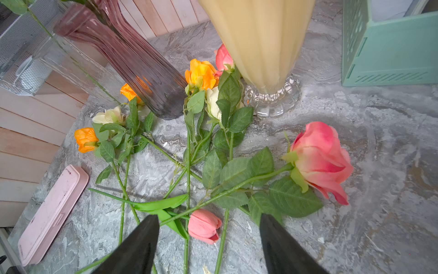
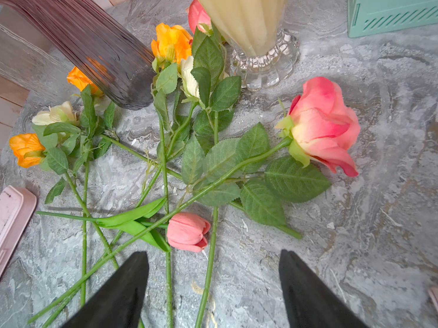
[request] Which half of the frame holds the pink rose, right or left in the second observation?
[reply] Right
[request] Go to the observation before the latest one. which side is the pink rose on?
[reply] Right
